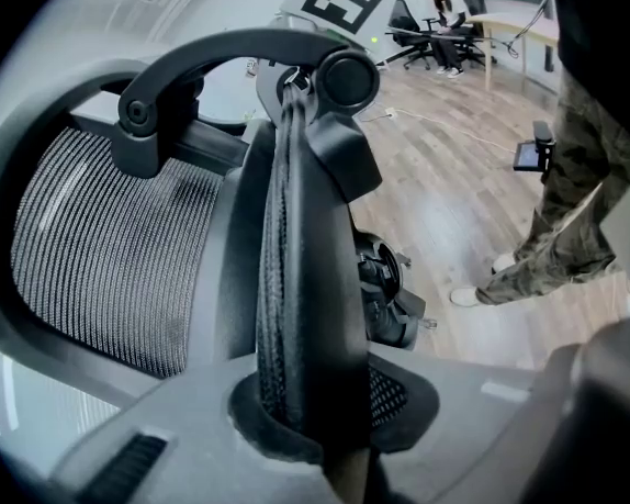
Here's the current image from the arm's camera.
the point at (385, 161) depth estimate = 49 in
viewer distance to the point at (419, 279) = 34 in
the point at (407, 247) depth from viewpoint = 38 in
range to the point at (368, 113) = 62 in
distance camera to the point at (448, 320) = 27 in
